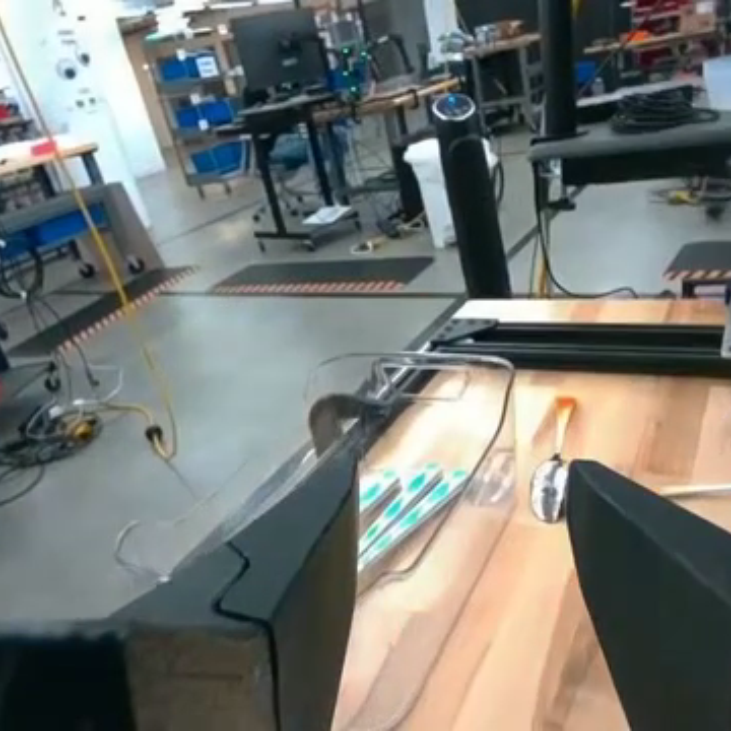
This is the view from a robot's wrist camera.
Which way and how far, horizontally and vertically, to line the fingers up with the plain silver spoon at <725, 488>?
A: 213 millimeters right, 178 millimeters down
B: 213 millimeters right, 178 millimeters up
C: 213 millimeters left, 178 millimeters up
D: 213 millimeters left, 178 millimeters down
A

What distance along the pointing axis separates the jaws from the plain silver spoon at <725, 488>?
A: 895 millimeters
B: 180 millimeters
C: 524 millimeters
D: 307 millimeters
D

